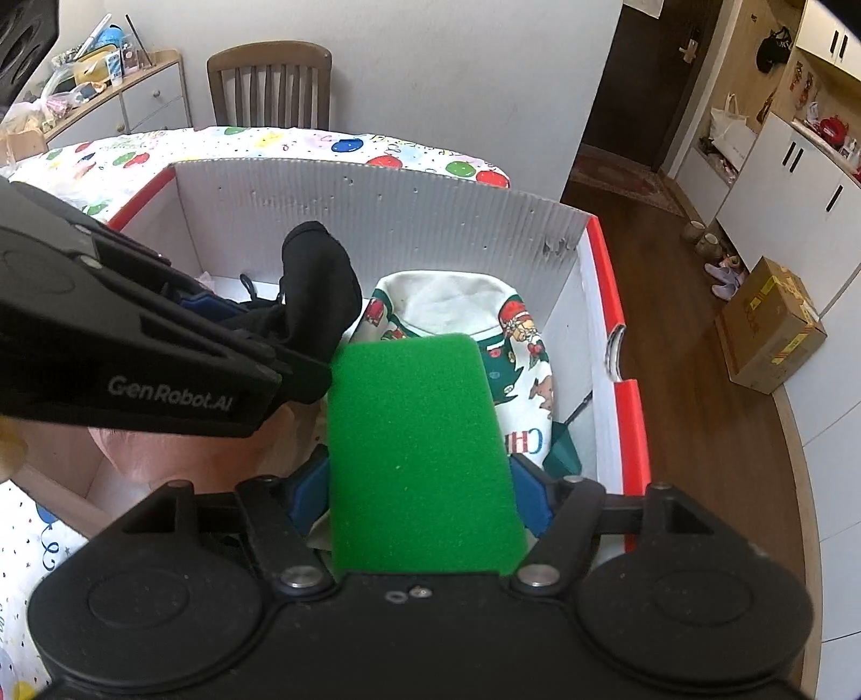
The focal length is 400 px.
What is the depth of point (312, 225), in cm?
17.7
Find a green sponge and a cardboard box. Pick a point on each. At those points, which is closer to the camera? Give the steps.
Green sponge: at (420, 482), depth ≈ 13.2 cm
Cardboard box: at (752, 327), depth ≈ 118.9 cm
Compare the depths: 13.2 < 118.9
Closer to the camera: green sponge
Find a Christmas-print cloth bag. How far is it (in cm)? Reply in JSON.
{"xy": [420, 302], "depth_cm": 26.2}
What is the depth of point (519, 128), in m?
1.008
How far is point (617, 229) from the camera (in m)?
1.780
